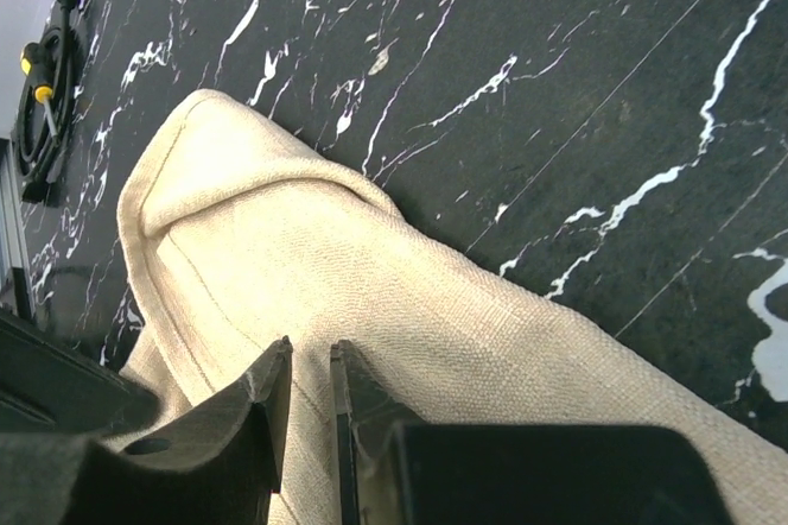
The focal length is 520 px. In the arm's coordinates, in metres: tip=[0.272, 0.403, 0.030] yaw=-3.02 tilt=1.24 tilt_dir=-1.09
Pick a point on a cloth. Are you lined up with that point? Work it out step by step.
Cloth: at (275, 250)
Spot straight below the gripper: (318, 352)
Gap right in the picture ~ -0.015 m
Gap up in the picture ~ 0.034 m
Picture right, in the arm's axes = (cos(yaw), sin(yaw)) = (cos(-3.02), sin(-3.02)) = (-0.993, -0.121)
Picture up, in the arm's axes = (-sin(yaw), cos(yaw)) = (0.121, -0.993)
Move = gap right * picture right + gap up * picture up = -0.015 * (-0.993, -0.121) + 0.034 * (0.121, -0.993) = (0.019, -0.032) m
Goal = tip + move = (0.272, 0.403) + (0.019, -0.032) = (0.291, 0.371) m
Distance to move = sqrt(0.019**2 + (-0.032)**2) = 0.037 m
Lined up (within 0.02 m)? 0.037 >= 0.02, so no
